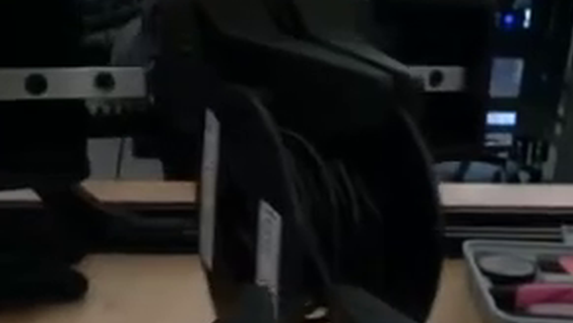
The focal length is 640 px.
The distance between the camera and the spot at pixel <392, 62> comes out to 15 centimeters.
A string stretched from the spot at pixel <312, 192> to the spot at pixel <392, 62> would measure 4 centimeters.
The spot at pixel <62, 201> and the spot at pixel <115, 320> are 14 centimeters apart.
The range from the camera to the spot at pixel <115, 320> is 44 centimeters.
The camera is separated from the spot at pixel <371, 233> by 14 centimeters.
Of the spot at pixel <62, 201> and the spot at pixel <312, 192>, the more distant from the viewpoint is the spot at pixel <62, 201>.
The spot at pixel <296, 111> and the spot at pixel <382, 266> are 4 centimeters apart.
